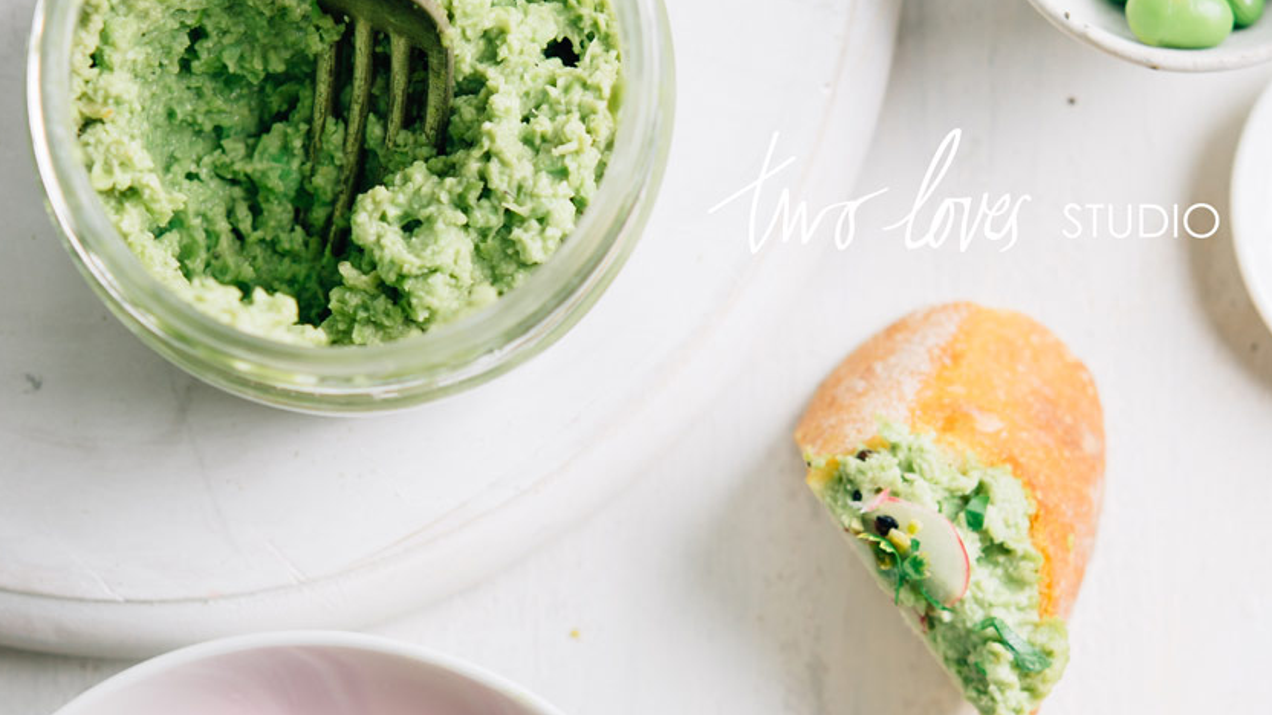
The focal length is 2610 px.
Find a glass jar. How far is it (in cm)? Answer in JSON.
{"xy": [413, 349], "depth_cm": 40.7}
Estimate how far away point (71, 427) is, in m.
0.463
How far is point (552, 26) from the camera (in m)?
0.418
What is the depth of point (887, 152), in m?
0.490
